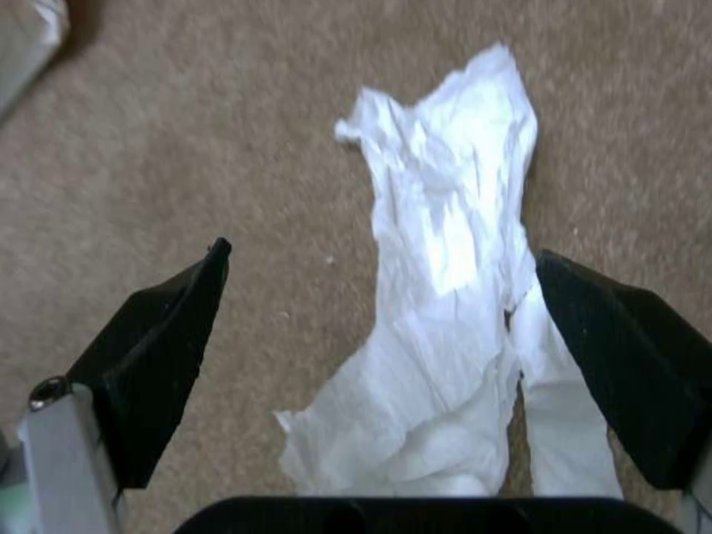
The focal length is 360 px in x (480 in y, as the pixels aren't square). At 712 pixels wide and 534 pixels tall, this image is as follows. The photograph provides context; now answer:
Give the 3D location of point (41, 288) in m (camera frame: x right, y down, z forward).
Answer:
(-0.178, 0.009, 0.203)

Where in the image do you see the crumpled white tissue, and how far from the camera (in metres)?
[452,298], 0.152 metres

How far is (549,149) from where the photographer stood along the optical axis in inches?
7.64

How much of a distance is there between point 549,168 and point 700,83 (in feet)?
0.31

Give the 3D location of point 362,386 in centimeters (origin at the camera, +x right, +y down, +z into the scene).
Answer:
(0.3, 3.6, 14.7)

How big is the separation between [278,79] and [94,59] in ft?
0.45

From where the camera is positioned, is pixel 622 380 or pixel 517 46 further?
pixel 517 46

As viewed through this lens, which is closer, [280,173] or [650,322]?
[650,322]

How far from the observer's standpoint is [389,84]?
21.8cm

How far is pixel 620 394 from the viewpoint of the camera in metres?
0.09

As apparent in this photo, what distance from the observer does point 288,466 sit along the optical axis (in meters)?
0.16

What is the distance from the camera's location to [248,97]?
0.744 ft

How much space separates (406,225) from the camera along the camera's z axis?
166 millimetres

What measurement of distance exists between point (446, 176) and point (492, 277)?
4.2 cm

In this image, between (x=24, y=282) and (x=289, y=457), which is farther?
(x=24, y=282)

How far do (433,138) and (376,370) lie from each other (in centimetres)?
9.1

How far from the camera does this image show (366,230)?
0.19 m

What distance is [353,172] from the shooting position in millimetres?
203
